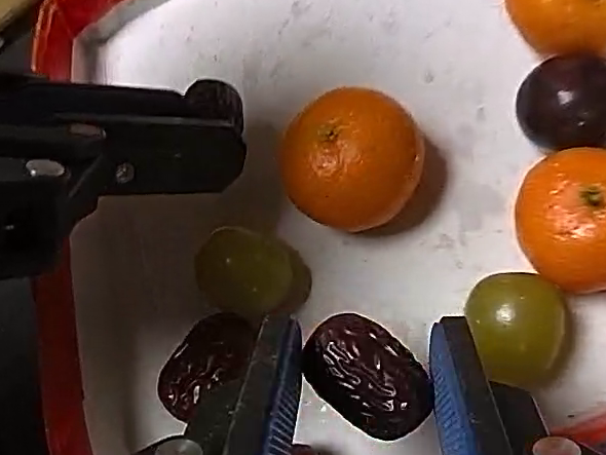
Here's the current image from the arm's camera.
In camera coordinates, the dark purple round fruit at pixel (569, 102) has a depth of 0.146 m.
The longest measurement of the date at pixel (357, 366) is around 0.028 m.
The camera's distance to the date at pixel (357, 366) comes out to 0.115 m.
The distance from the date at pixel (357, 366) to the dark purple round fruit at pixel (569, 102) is 0.080 m.
